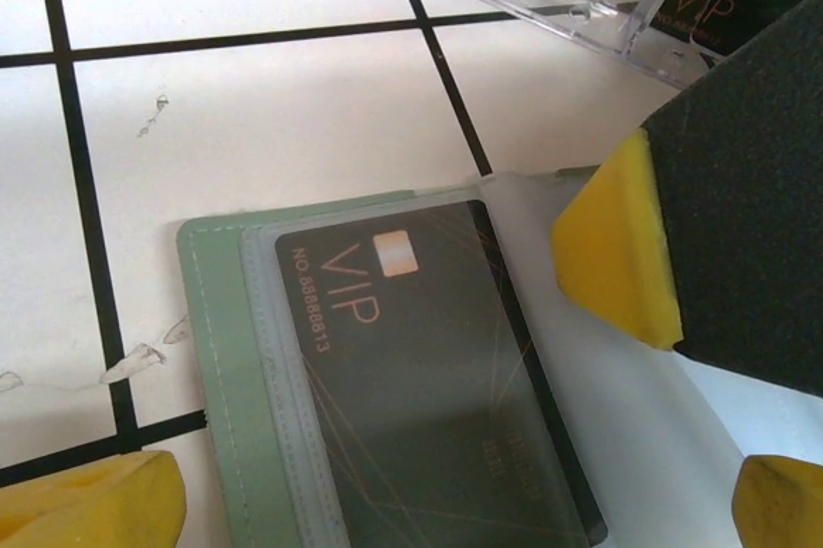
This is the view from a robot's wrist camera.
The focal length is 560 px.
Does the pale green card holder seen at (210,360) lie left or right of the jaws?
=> left
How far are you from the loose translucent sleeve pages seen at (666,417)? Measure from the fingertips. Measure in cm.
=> 6.7
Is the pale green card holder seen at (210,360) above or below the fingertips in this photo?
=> above
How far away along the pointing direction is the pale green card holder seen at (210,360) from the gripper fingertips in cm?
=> 3.0
